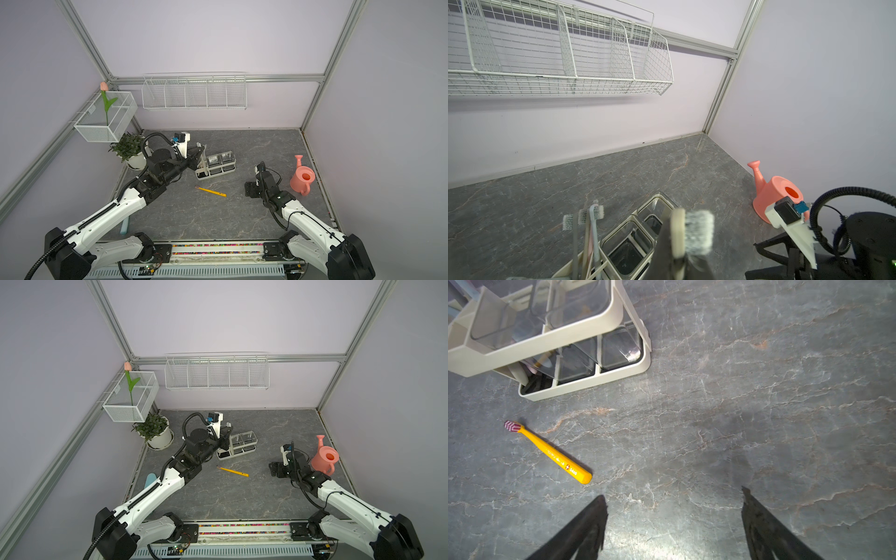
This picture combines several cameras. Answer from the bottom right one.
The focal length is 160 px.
Input: The toothbrush holder located at (545,341): how far in front of the fingers, along the direction the hand points? I need it in millimeters. No need to be exact.
Output: about 116 mm
Input: Is the tool tip left of the toothbrush holder located at (545,341)? True or false?
Output: false
Input: Based on the wrist camera, what up or down move of the end effector aligns it with the toothbrush holder located at (545,341)? I need it in millimeters. No need to be exact.
Output: 80 mm up
